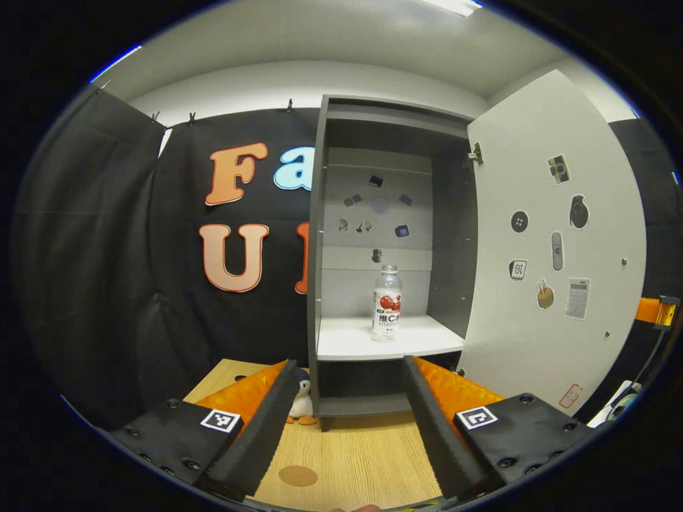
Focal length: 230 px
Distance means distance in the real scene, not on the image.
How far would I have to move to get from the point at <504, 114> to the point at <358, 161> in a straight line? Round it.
0.51 m.
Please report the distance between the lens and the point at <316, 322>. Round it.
0.41 m.
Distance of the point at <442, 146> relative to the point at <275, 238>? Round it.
0.69 m.
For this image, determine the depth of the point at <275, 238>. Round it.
0.86 m.
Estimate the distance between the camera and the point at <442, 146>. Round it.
0.55 m.
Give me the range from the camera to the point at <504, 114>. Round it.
0.28 m.
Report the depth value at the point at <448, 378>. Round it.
0.10 m.
